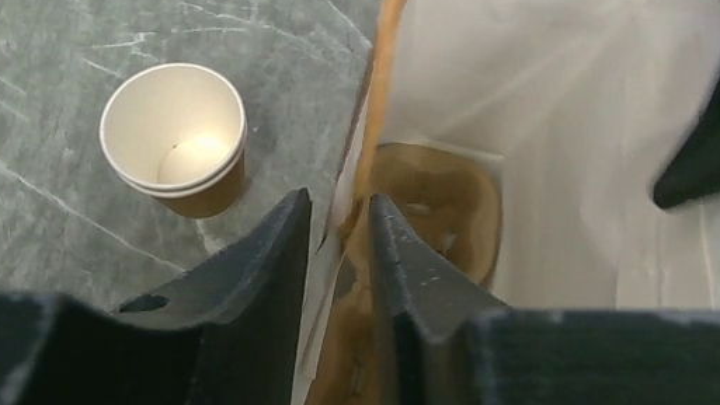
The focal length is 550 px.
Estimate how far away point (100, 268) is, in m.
0.401
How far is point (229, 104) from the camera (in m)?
0.366
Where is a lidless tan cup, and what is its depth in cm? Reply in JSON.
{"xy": [173, 124], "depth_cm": 39.6}
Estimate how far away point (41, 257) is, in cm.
40.2
